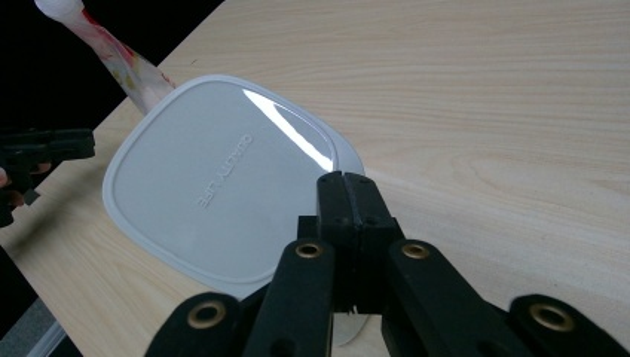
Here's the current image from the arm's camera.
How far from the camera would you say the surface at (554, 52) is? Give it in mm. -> 263 mm.
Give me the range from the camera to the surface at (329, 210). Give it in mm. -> 85 mm.
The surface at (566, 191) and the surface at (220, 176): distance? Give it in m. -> 0.206 m.
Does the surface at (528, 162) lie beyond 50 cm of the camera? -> No.
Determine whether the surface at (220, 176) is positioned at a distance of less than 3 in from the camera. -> No.
